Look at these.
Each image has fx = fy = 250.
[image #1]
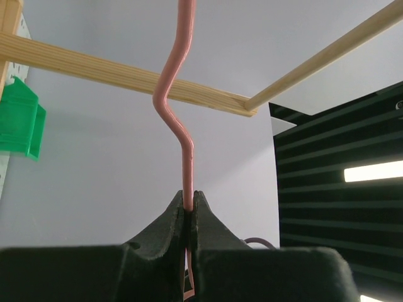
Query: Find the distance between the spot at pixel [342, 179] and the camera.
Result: approximately 2.09 m
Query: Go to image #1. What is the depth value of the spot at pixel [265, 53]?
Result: approximately 0.79 m
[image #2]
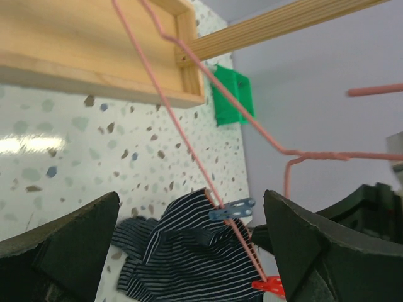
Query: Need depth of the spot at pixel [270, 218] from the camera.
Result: approximately 0.13 m
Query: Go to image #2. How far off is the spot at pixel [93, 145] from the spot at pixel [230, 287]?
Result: approximately 0.29 m
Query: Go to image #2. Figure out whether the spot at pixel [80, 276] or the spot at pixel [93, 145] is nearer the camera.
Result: the spot at pixel [80, 276]
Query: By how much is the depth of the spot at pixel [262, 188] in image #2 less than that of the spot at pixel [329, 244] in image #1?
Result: 1.26 m
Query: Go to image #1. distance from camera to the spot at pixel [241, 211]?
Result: approximately 0.93 m
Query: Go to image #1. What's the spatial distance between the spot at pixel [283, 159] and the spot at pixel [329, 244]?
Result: approximately 1.01 m
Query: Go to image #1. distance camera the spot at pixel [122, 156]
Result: approximately 0.81 m
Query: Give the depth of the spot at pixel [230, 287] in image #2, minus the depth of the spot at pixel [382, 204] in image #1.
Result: -1.44 m
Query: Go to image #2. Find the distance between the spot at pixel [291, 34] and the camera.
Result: approximately 0.77 m
